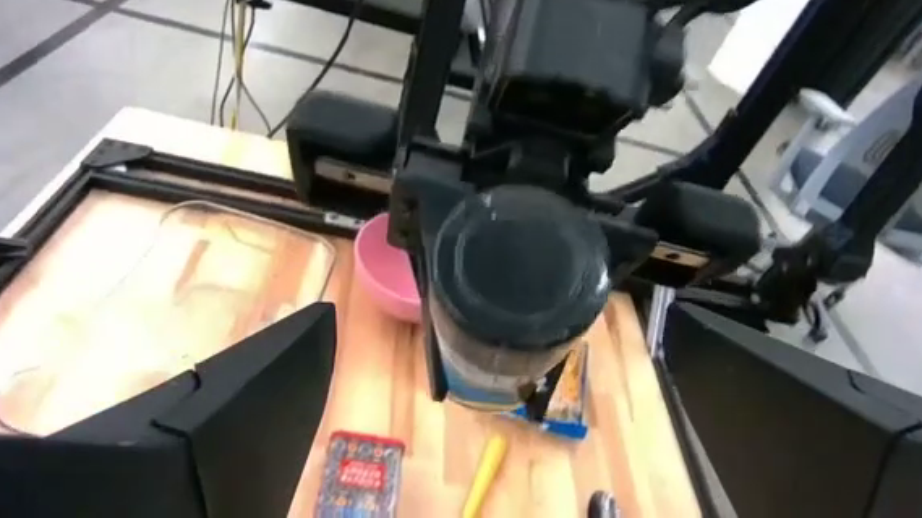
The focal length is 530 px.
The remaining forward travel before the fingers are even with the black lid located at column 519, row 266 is 2.0 centimeters.
